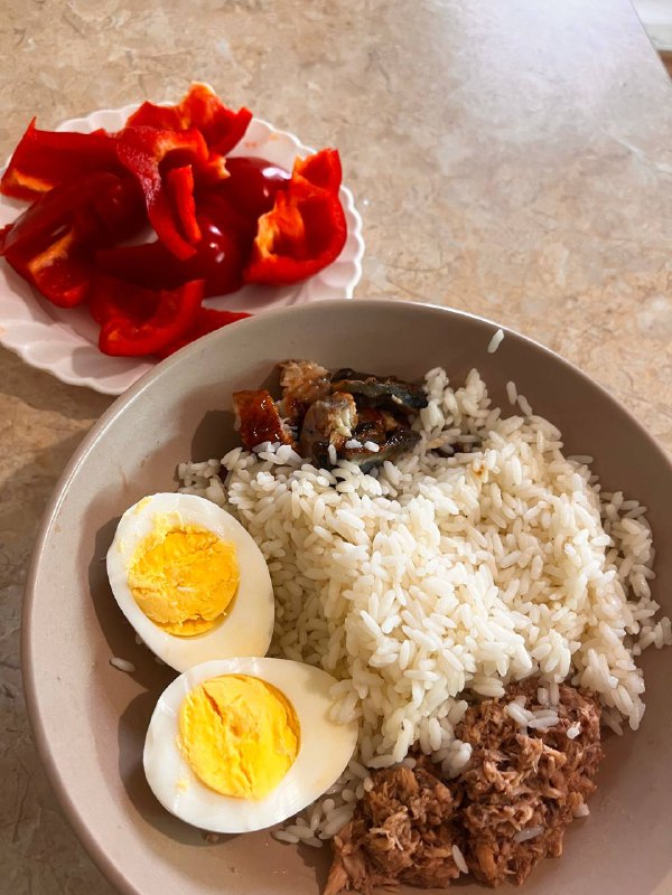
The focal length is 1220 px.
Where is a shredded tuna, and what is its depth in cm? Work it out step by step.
Position in the image: (523, 782)
Endpoints: (487, 883), (561, 686)
Size in pixels = √((561 − 487)² + (883 − 686)²) = 210 px
Real size ≈ 5.4 cm
Distance = focal length × real size ÷ size in pixels = 1220 × 5.4 ÷ 210 = 31.4 cm
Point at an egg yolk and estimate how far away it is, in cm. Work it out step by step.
Position in the image: (239, 735)
Endpoints: (203, 684), (274, 787)
Size in pixels = √((274 − 203)² + (787 − 684)²) = 125 px
Real size ≈ 3.2 cm
Distance = focal length × real size ÷ size in pixels = 1220 × 3.2 ÷ 125 = 31.2 cm
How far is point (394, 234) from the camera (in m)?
0.476
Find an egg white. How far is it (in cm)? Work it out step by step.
Position in the image: (296, 782)
Endpoints: (150, 782), (356, 722)
Size in pixels = √((356 − 150)² + (782 − 722)²) = 215 px
Real size ≈ 5.5 cm
Distance = focal length × real size ÷ size in pixels = 1220 × 5.5 ÷ 215 = 31.2 cm
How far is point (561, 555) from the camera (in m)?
0.349
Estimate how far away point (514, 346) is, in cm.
37.1
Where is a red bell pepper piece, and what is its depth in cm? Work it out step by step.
Position in the image: (176, 271)
Endpoints: (98, 264), (242, 261)
Size in pixels = √((242 − 98)² + (264 − 261)²) = 144 px
Real size ≈ 4.9 cm
Distance = focal length × real size ÷ size in pixels = 1220 × 4.9 ÷ 144 = 41.5 cm
